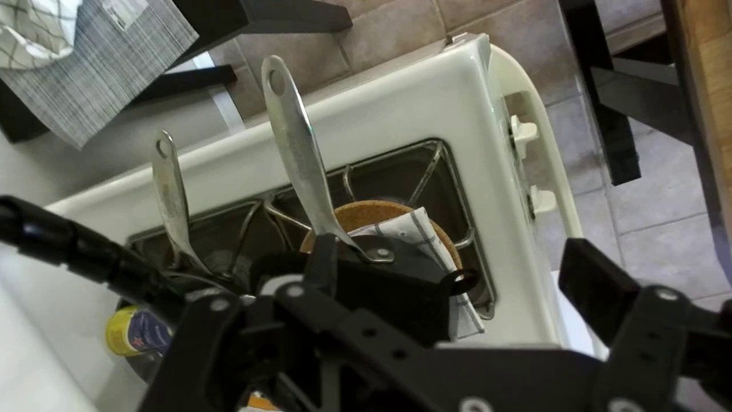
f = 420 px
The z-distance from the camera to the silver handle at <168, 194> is 368 millimeters.
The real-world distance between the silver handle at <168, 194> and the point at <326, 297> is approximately 307 millimeters.
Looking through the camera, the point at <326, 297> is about 112 millimeters away.
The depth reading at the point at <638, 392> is 70 millimeters.
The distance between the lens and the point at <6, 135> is 637 millimeters.
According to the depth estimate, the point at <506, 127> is 461 millimeters from the camera.
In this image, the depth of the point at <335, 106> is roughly 426 millimeters.
